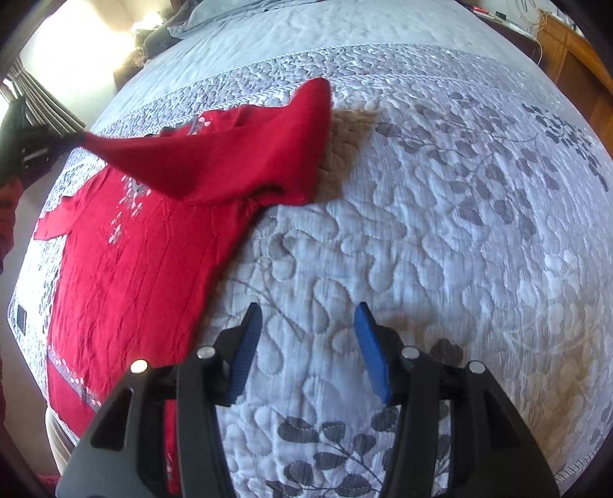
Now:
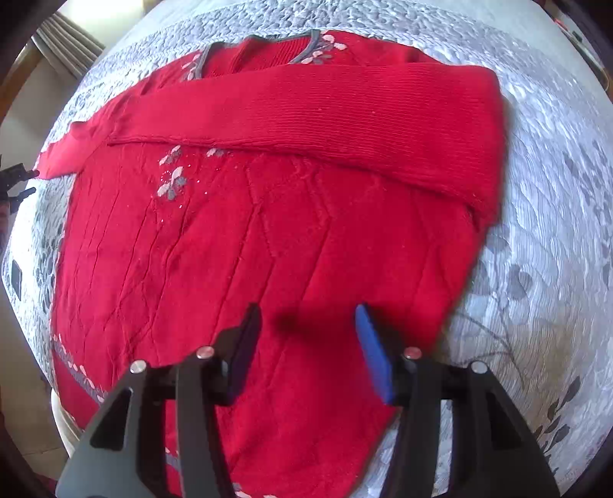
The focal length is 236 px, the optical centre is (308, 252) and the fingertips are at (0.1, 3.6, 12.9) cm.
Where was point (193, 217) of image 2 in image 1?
[122, 251]
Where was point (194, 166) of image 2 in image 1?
[125, 223]
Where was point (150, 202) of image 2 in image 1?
[105, 247]
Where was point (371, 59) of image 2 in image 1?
[221, 126]
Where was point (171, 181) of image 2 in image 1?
[115, 233]
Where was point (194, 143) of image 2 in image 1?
[126, 209]
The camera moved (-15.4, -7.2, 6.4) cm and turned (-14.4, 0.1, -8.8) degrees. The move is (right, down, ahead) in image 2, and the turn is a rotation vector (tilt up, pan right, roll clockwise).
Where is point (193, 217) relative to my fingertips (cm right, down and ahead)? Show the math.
Same point in image 1: (122, 251)
Lens distortion: too large to triangulate
Depth by eye: about 16.6 cm
Right of the camera: about -8.9 cm
Down from the camera: about -2.8 cm
Offset = (right, down, depth) - fingertips = (-8.9, -2.8, 16.6) - (0.1, 3.6, 12.9) = (-9.0, -6.4, 3.7) cm
Between the fingers? no
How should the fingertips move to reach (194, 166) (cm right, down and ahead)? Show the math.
Same point in image 1: (125, 223)
Lens distortion: too large to triangulate
Depth by eye: about 17.6 cm
Right of the camera: about -9.9 cm
Down from the camera: about -7.4 cm
Offset = (right, down, depth) - fingertips = (-9.9, -7.4, 17.6) - (0.1, 3.6, 12.9) = (-10.0, -11.0, 4.7) cm
Between the fingers? no
